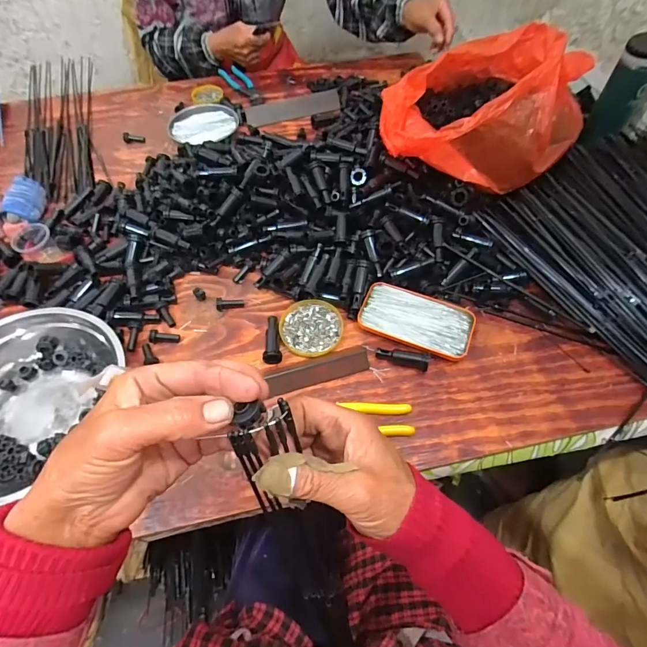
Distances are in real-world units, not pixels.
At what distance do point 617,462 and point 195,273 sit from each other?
71.6cm

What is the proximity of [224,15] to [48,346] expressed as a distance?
0.941m

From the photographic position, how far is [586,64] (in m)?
0.560

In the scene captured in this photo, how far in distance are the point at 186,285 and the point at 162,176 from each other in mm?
238

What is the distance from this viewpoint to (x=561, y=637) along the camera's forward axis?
257 millimetres

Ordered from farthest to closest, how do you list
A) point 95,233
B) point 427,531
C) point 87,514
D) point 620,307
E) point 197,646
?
point 95,233 → point 620,307 → point 197,646 → point 427,531 → point 87,514

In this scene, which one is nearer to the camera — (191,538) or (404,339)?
(404,339)

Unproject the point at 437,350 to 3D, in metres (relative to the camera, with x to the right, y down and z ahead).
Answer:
(0.145, 0.034, 0.502)

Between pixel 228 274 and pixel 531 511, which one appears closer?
pixel 228 274

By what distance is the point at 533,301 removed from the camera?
536 millimetres

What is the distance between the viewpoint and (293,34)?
1579mm

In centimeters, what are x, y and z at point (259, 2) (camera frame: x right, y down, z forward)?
(-16.1, -81.4, 100.3)

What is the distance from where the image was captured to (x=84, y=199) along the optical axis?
66.7cm

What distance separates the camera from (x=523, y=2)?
92.9 centimetres

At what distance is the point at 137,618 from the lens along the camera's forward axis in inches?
38.84

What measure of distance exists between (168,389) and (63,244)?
0.488m

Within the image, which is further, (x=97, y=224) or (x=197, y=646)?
(x=97, y=224)

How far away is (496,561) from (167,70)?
1267 mm

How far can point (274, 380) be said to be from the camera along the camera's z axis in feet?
1.634

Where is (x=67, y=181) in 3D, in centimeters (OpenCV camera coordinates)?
(-45.7, -25.2, 70.6)

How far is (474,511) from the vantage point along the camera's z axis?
1.150m

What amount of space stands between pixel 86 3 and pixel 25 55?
33.6cm

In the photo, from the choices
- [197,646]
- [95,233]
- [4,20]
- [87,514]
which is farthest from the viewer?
[4,20]
